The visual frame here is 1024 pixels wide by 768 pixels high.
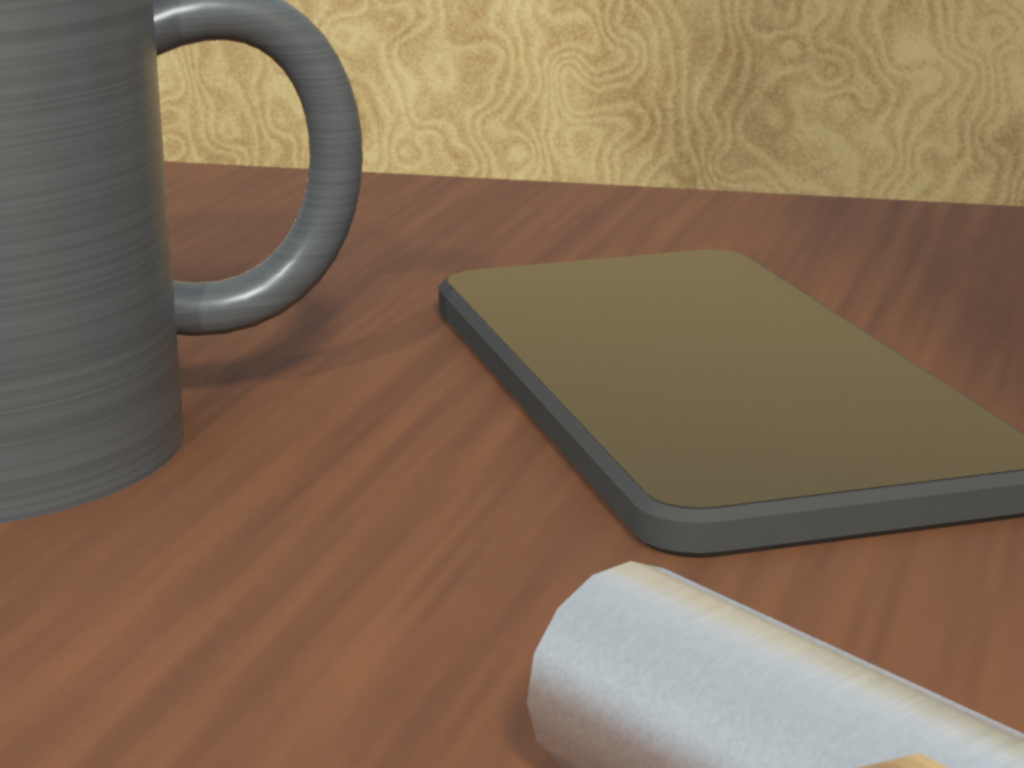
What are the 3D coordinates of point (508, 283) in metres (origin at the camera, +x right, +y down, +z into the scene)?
(-0.001, -0.022, 0.428)

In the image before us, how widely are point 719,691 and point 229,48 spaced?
67.3cm

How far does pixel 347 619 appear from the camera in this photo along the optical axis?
0.945 feet

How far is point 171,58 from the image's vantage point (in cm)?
85.7

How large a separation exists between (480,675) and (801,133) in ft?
1.791

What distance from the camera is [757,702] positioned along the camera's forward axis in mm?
211

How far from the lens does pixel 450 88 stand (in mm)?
823

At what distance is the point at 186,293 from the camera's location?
360 mm

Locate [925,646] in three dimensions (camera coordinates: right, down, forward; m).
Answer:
(0.058, 0.037, 0.277)

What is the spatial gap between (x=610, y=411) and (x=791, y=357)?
0.152ft

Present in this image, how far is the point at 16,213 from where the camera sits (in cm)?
31.2

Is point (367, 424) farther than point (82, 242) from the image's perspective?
Yes

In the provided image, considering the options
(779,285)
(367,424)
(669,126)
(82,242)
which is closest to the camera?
(82,242)

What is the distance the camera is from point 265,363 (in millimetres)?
404

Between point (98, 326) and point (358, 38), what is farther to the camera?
point (358, 38)

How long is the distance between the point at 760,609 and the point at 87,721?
3.81 inches

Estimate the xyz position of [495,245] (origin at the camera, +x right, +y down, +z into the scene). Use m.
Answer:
(-0.004, -0.034, 0.493)

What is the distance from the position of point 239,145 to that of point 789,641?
671 mm

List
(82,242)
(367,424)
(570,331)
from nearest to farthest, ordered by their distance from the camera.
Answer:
(82,242), (367,424), (570,331)

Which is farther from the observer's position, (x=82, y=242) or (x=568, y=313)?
(x=568, y=313)

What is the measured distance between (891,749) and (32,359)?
172mm

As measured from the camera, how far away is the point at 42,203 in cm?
31.4

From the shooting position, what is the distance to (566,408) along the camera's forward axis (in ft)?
1.148
